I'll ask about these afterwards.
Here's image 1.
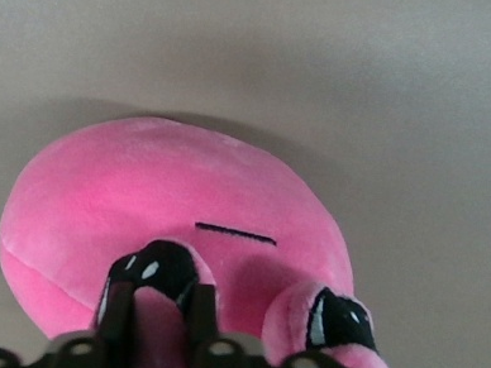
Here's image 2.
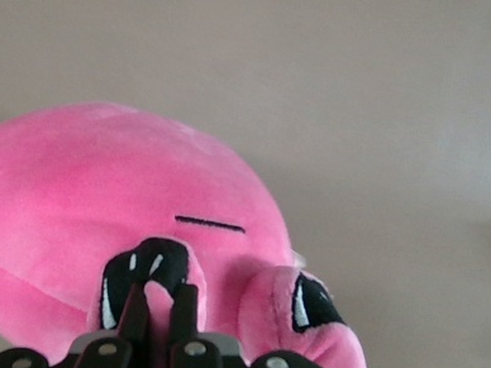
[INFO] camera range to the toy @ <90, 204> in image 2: 18.9 centimetres
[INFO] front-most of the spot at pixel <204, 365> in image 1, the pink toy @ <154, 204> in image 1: the spot at pixel <204, 365> in image 1
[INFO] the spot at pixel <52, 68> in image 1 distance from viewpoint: 28.1 centimetres
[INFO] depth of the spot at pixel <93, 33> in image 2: 50.4 centimetres
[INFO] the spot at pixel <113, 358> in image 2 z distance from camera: 11.6 centimetres
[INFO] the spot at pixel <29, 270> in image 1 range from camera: 21.0 centimetres
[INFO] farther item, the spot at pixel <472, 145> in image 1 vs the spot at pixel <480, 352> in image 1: the spot at pixel <480, 352> in image 1
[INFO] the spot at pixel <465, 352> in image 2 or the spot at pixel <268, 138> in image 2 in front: the spot at pixel <268, 138> in image 2
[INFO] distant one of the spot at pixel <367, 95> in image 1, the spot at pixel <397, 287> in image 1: the spot at pixel <397, 287> in image 1
